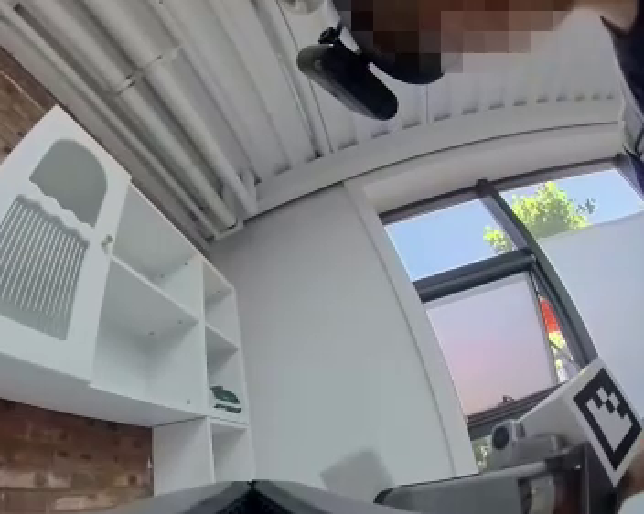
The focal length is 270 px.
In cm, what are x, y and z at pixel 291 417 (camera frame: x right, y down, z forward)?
(-12.0, 77.2, 117.7)

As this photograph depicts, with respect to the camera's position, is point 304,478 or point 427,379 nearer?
point 304,478

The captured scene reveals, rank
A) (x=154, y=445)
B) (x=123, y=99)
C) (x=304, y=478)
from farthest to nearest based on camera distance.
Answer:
(x=123, y=99) > (x=304, y=478) > (x=154, y=445)

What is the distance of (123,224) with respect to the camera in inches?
32.94

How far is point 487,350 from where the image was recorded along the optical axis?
1.527m

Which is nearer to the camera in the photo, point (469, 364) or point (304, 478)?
point (304, 478)

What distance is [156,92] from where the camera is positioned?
123.2cm

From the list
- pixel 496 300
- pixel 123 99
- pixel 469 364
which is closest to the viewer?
pixel 123 99

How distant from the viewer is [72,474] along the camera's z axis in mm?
369

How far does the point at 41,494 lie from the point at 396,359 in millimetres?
1439

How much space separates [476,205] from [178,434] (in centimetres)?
248.2

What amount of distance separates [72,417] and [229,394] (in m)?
0.548

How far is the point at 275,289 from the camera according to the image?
1.680m

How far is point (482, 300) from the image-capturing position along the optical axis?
172.3 centimetres

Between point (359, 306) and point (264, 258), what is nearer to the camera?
point (359, 306)

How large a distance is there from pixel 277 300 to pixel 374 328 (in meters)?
0.592

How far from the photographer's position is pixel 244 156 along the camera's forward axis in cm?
199.8

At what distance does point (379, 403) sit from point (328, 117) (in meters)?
1.856

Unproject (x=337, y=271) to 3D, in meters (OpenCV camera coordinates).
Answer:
(0.093, 0.084, 1.670)

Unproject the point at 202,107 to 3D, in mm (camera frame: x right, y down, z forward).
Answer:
(-697, -996, 1644)

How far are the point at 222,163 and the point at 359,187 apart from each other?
38.26 inches

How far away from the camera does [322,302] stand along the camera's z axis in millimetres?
1557

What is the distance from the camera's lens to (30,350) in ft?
0.831
